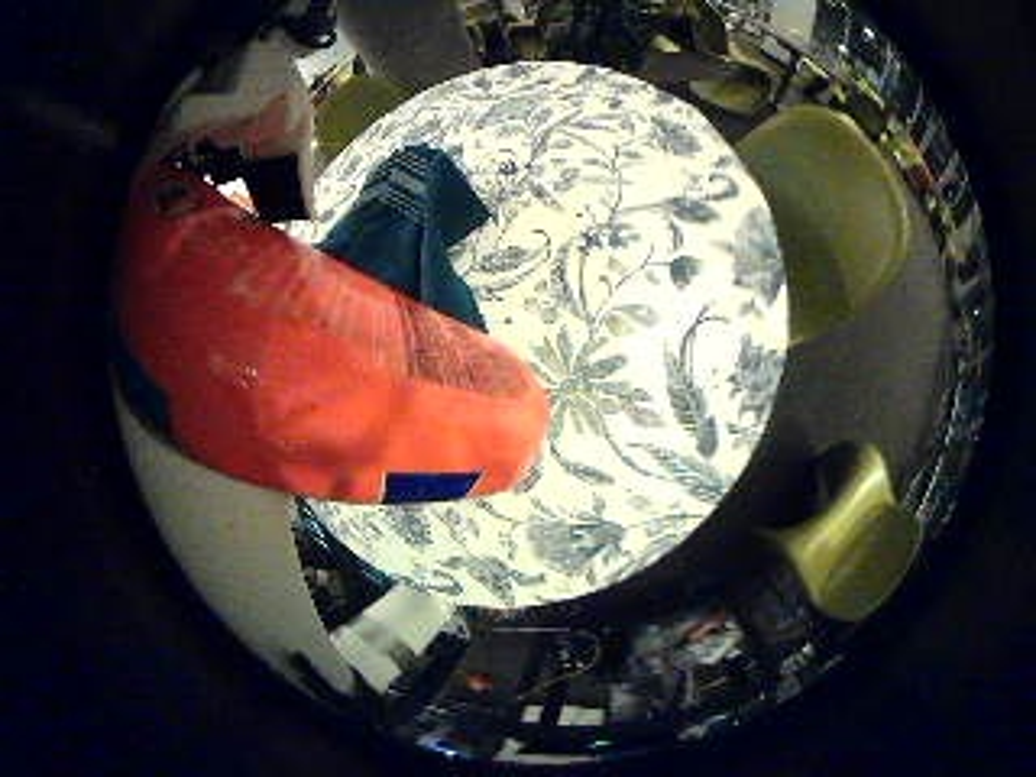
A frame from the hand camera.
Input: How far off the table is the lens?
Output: 21.4 cm
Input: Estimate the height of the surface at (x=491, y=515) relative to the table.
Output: 0.0 cm
